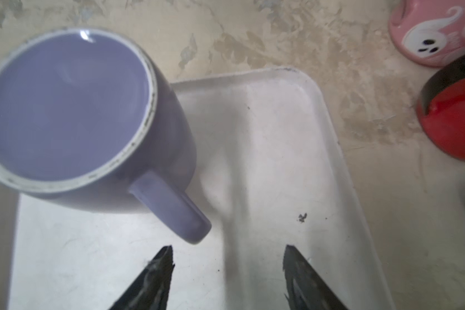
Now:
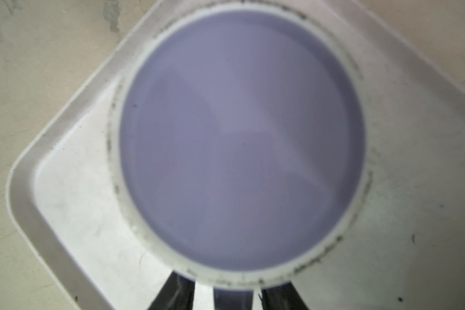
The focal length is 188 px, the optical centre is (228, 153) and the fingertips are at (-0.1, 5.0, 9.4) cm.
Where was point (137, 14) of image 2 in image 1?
[202, 68]
